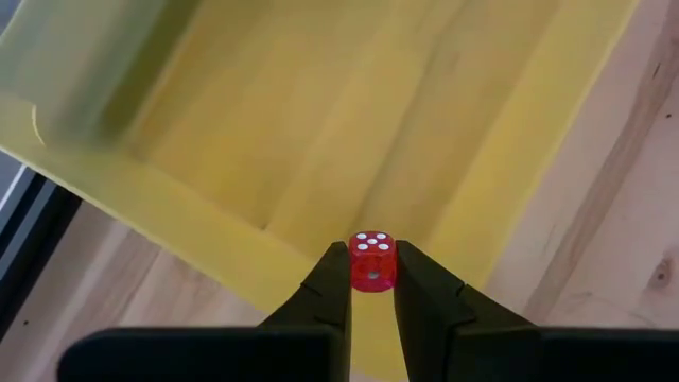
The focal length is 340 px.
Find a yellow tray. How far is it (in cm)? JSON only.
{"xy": [267, 126], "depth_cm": 18.2}
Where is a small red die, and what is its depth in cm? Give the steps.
Position in the image: (371, 243)
Edges: (372, 231), (372, 291)
Apparent span = 291 - 231 = 60 px
Actual span: about 1.7 cm
Distance = focal length * actual span / apparent span = 340 * 1.7 / 60 = 9.6 cm
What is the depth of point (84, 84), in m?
0.15
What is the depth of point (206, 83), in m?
0.18
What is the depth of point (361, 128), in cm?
17.8
